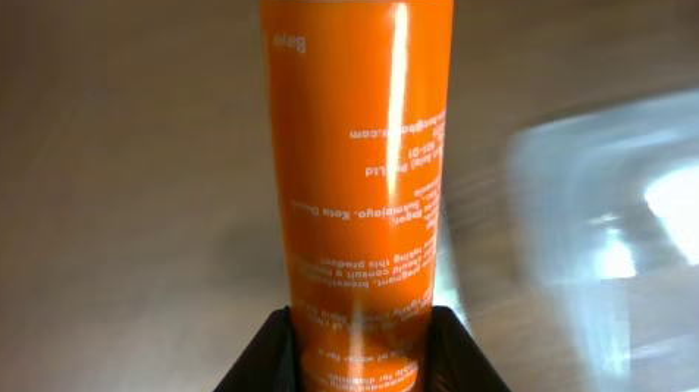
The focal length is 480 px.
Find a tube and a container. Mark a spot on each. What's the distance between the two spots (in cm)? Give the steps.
Tube: pixel (354, 165), depth ≈ 7.0 cm
Container: pixel (689, 238), depth ≈ 31.3 cm
Difference across the image ≈ 22.0 cm
Depth difference = 31.3 - 7.0 = 24.3 cm
Distance = √(difference across the image² + depth difference²) = √(22.0² + 24.3²) = 32.8 cm
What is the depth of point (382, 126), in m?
0.068
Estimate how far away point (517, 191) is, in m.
0.297
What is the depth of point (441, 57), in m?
0.071
